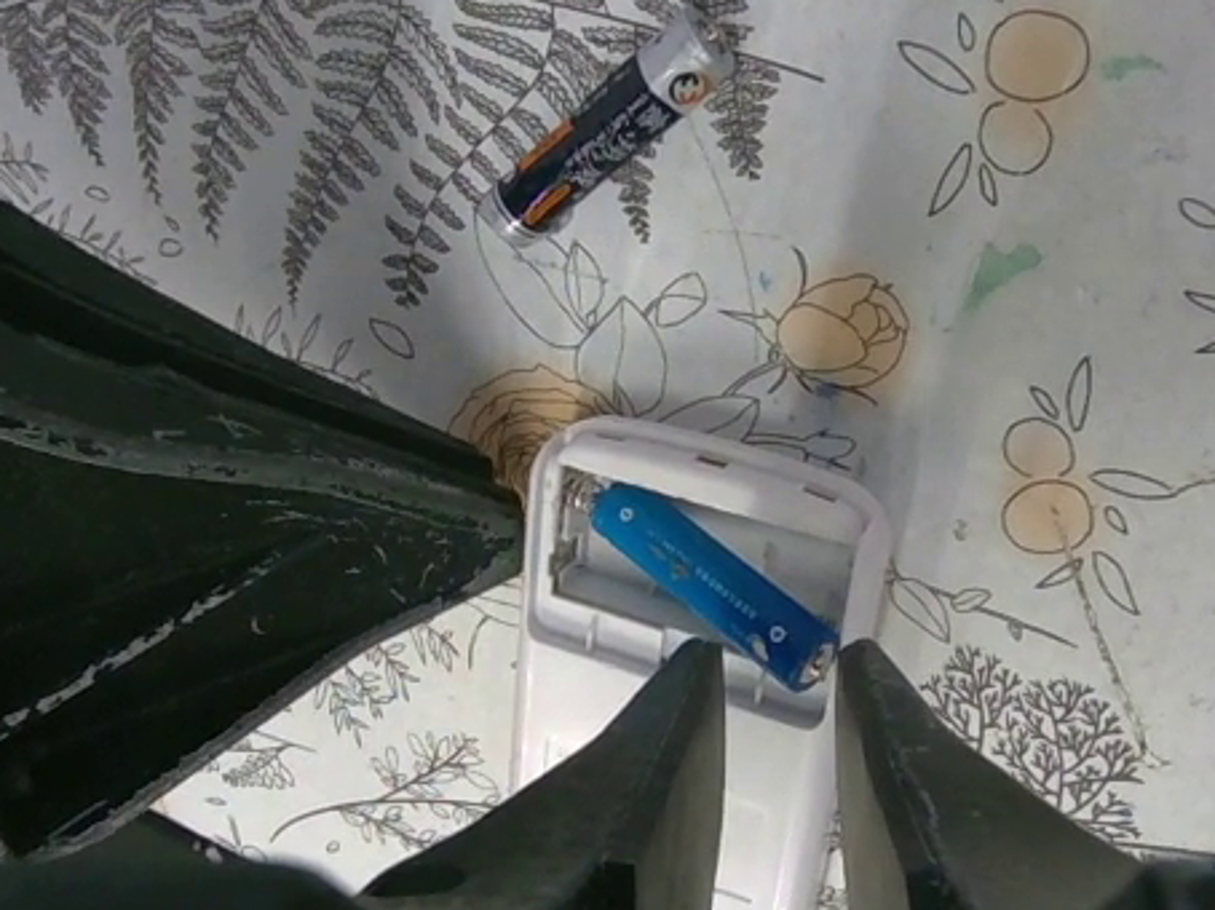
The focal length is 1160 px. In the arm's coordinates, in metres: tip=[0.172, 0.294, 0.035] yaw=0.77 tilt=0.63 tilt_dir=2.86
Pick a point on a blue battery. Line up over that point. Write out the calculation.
Blue battery: at (667, 544)
Where the gripper would land: (809, 629)
Gap right in the image: about -0.021 m
Gap up in the image: about 0.010 m
Image right, in the arm's axes = (cos(yaw), sin(yaw)) = (cos(0.77), sin(0.77)) = (0.718, 0.696)
Image up, in the arm's axes = (-sin(yaw), cos(yaw)) = (-0.696, 0.718)
Move = gap right * image right + gap up * image up = -0.021 * (0.718, 0.696) + 0.010 * (-0.696, 0.718) = (-0.022, -0.007) m
Goal = tip + move = (0.172, 0.294) + (-0.022, -0.007) = (0.150, 0.287) m
Length of the move = sqrt((-0.022)^2 + (-0.007)^2) = 0.023 m
Lined up before moving (within 0.02 m)? 0.023 >= 0.02, so no
